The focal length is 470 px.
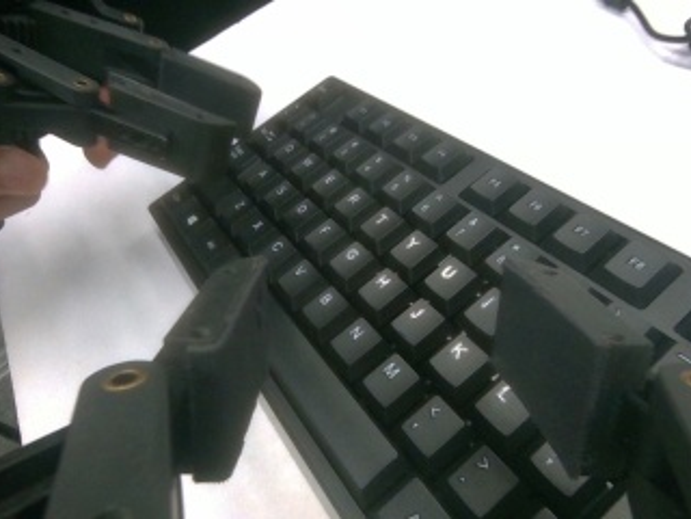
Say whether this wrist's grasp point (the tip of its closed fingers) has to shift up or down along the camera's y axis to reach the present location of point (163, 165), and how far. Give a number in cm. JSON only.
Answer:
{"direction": "up", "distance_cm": 4.2}

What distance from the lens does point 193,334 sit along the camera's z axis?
0.234 feet

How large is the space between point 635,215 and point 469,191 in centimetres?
6.4

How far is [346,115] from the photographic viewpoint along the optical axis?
23.4cm

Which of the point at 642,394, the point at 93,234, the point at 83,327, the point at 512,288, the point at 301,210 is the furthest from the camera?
the point at 93,234

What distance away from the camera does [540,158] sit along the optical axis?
0.693 ft

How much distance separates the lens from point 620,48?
243mm

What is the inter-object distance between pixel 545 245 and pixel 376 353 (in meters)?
0.07

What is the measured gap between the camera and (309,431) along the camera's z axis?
0.15 meters

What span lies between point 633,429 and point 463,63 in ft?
0.82

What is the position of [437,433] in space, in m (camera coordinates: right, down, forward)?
(0.025, 0.048, 0.130)

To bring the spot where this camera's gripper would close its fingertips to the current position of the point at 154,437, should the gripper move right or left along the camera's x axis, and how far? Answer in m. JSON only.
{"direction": "left", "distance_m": 0.030}

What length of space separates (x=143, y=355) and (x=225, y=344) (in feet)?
0.51

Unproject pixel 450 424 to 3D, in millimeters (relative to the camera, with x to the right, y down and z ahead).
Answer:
(29, 46, 130)

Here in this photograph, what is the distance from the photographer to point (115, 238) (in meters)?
0.26

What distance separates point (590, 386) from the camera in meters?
0.07

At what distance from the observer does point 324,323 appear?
0.16 m

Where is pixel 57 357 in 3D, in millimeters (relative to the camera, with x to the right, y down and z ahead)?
(-136, 46, 218)

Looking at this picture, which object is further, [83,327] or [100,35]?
[83,327]

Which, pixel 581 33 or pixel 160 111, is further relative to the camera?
pixel 581 33

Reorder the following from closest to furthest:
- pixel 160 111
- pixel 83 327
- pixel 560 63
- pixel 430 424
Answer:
pixel 430 424 → pixel 160 111 → pixel 83 327 → pixel 560 63

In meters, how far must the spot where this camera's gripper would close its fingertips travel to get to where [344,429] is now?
0.05

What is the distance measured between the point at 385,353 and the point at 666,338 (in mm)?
79

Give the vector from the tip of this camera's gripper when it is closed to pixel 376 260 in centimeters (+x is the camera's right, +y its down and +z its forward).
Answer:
(0.4, -0.8, 6.2)

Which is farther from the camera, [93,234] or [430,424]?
[93,234]

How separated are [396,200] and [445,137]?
0.04 meters

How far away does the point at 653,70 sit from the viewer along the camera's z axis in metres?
0.23
